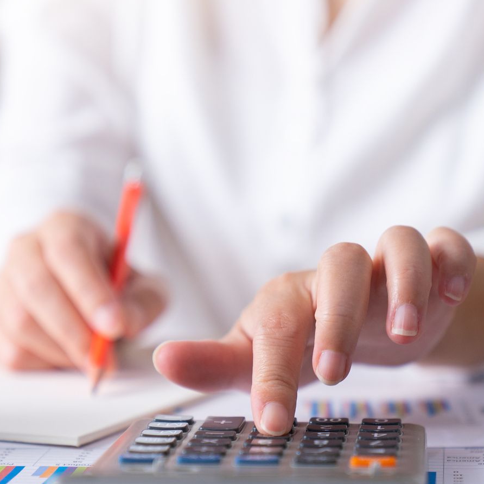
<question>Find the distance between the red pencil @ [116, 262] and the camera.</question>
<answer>Roughly 66.7 centimetres</answer>
